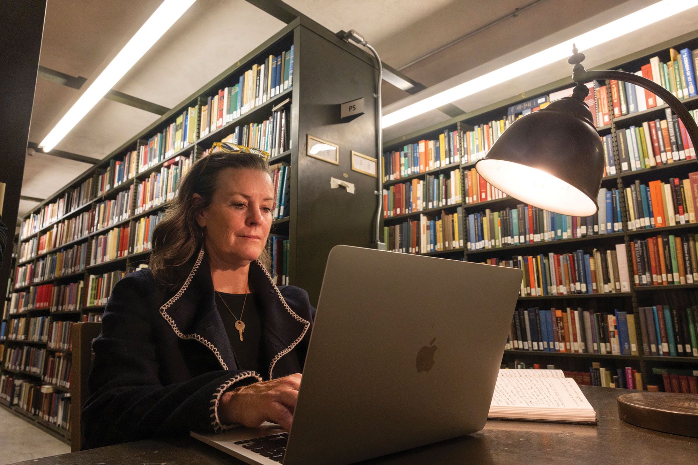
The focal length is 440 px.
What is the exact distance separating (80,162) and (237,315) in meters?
5.29

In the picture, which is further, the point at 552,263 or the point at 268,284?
the point at 552,263

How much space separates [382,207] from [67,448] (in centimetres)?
366

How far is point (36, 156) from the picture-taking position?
5156 mm

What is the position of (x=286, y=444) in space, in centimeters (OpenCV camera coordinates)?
(-6, 22, 45)

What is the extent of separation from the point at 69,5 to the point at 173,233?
2.42 m

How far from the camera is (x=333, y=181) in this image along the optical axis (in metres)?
2.33

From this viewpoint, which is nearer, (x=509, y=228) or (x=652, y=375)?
(x=652, y=375)

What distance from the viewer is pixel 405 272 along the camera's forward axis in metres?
0.50

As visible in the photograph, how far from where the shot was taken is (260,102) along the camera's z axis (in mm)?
2568

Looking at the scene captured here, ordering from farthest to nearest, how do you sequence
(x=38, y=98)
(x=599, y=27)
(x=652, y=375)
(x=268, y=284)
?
(x=38, y=98)
(x=652, y=375)
(x=599, y=27)
(x=268, y=284)

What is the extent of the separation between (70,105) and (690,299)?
4248 millimetres

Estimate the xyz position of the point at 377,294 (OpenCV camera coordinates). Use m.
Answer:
(0.03, 0.07, 0.47)

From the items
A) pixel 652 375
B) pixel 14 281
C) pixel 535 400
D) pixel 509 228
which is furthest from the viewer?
pixel 14 281

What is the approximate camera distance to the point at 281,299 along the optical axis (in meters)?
1.22

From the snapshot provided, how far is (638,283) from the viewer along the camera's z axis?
262 cm

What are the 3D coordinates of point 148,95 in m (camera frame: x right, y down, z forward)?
(-1.76, -1.20, 3.81)

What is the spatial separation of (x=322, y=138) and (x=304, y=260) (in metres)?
0.67

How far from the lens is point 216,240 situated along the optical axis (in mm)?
1251

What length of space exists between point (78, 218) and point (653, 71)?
5.58 metres

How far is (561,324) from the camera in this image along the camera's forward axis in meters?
2.90

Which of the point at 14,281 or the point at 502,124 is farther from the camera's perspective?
the point at 14,281

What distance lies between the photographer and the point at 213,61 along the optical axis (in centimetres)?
338
